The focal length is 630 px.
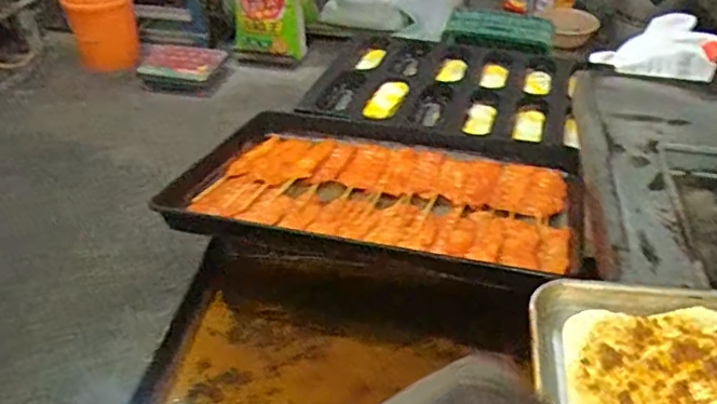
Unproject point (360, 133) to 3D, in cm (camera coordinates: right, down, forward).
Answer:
(0.4, -13.1, 120.4)

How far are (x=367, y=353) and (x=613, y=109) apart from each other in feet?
1.631

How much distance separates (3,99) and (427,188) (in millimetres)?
2171

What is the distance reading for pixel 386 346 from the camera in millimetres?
824

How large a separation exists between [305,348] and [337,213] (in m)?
0.237

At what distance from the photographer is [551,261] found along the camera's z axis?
2.812ft

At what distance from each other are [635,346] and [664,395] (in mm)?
49

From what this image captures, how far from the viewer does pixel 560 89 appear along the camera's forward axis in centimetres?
134.1

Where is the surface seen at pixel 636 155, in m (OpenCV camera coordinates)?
(0.354, -0.060, 0.794)

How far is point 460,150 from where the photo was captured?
1.162m

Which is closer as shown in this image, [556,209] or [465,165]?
[556,209]

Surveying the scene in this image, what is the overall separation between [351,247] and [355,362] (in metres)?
0.156

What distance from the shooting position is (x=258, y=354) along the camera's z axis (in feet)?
2.677

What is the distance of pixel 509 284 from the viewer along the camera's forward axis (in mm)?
784

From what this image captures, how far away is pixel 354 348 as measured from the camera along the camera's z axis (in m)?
0.826

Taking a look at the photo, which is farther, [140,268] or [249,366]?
[140,268]

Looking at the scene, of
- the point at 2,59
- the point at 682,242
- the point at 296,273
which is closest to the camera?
the point at 682,242

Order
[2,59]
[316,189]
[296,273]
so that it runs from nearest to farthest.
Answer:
1. [296,273]
2. [316,189]
3. [2,59]

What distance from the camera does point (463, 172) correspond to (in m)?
1.096

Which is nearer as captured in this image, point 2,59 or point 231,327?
point 231,327

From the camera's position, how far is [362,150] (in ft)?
3.798

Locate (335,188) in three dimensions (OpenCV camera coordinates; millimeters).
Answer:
(-38, -22, 1047)

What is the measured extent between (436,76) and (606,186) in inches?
29.79
